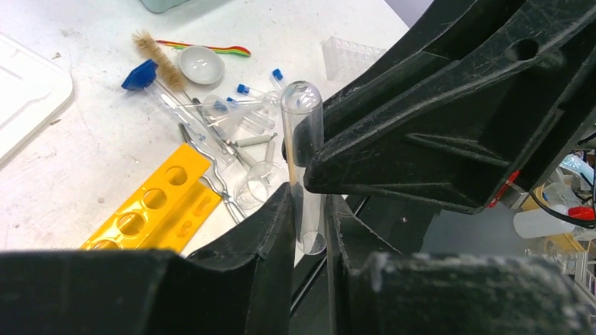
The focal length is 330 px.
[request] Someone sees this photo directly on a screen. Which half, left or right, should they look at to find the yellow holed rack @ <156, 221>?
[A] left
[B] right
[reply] [A]
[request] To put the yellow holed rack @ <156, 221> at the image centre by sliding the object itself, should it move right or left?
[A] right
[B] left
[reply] [A]
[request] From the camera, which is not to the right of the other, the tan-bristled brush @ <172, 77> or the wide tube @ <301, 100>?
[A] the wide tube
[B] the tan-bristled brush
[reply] [B]
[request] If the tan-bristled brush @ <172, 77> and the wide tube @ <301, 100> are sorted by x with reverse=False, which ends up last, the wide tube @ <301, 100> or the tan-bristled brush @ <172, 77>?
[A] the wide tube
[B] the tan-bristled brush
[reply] [A]
